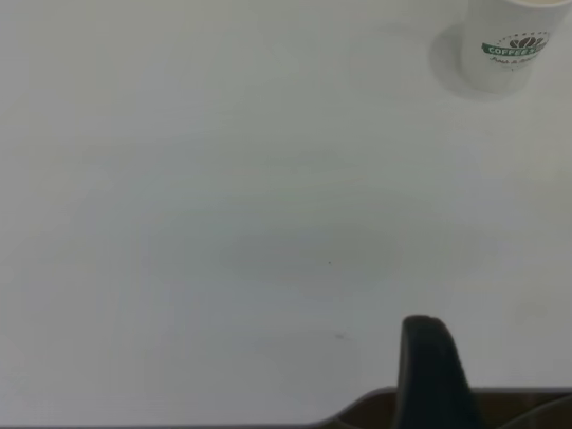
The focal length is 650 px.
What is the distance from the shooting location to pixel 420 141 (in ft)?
1.825

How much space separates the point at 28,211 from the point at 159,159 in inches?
4.42

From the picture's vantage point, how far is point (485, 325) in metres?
0.484

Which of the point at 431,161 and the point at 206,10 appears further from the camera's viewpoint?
the point at 206,10

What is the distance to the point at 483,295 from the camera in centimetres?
49.5

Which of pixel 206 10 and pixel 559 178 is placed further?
pixel 206 10

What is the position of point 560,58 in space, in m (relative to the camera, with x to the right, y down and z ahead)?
(0.252, -0.143, 0.591)

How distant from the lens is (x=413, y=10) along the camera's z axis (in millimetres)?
620

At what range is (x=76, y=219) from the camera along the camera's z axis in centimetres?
53.2

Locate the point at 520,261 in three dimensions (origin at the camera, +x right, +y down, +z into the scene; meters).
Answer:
(0.184, 0.037, 0.505)

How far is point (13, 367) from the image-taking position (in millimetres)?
482

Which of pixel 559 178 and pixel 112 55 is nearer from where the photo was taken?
pixel 559 178

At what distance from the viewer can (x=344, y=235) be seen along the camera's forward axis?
52.0 cm

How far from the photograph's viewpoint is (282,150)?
556mm

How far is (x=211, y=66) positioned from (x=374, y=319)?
277 mm

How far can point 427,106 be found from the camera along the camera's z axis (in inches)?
22.52

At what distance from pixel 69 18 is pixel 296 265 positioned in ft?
1.086

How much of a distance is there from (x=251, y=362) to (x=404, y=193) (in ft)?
0.610

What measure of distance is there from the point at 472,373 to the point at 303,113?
25.9 cm

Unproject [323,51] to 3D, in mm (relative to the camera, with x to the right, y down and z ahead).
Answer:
(34, -152, 601)

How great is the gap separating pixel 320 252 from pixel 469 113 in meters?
0.187
